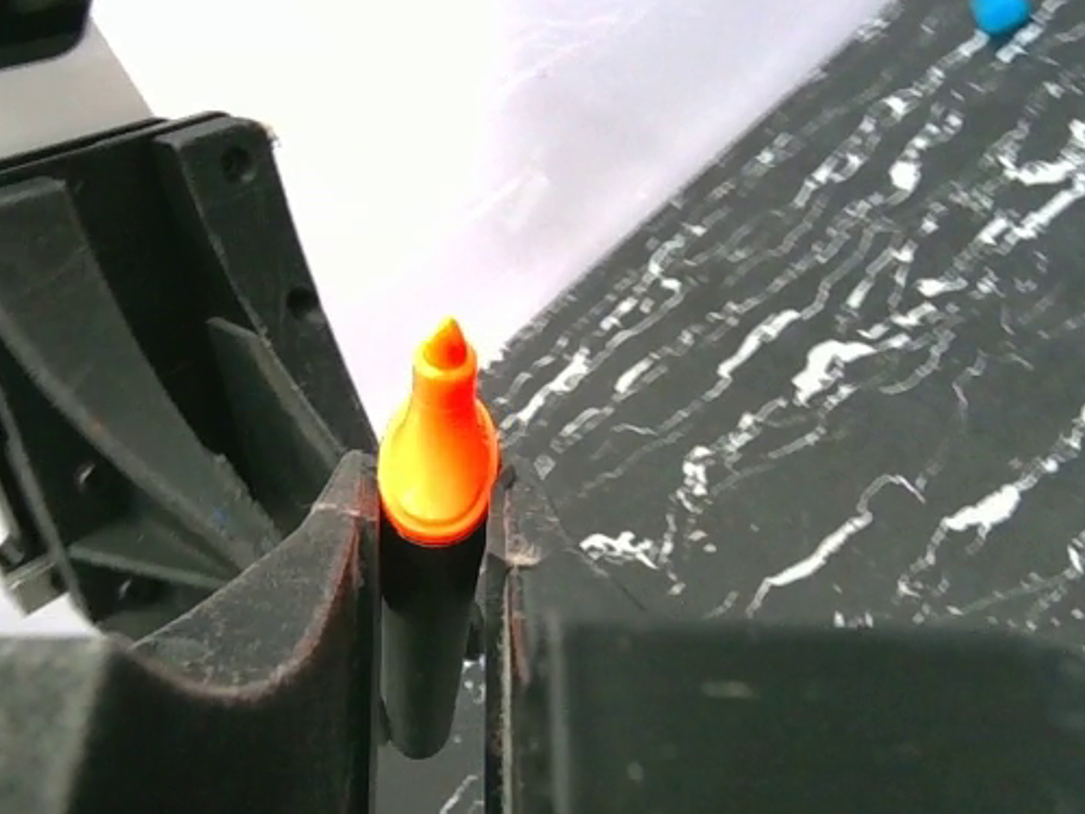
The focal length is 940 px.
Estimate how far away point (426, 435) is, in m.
0.12
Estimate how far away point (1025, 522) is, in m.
0.33
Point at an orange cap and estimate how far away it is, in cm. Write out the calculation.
Pixel: (435, 467)
Endpoints: (438, 328), (438, 545)
Apparent size = 545 - 328 = 217 px
Actual size ≈ 2.7 cm
Distance from the camera = focal length * actual size / apparent size = 940 * 2.7 / 217 = 11.7 cm
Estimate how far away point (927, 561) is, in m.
0.35
